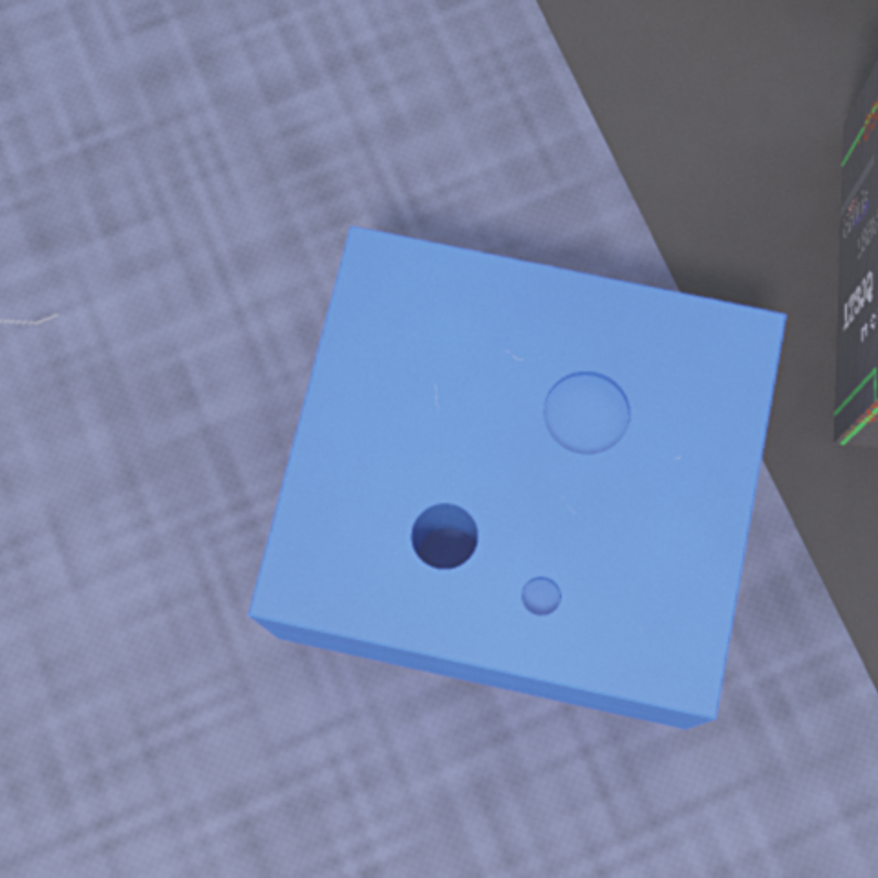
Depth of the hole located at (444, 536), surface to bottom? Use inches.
1.1 inches
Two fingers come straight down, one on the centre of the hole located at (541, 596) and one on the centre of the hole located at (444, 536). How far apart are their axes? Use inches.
0.9 inches
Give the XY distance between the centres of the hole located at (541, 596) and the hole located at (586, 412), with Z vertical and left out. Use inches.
1.6 inches
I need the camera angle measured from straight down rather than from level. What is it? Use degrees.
15°
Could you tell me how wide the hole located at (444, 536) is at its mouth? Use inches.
0.5 inches
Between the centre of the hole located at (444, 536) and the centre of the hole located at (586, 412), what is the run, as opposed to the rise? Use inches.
1.6 inches
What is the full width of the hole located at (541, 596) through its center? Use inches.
0.3 inches
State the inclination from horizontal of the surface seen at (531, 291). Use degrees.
0°
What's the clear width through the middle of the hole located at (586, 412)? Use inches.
0.7 inches
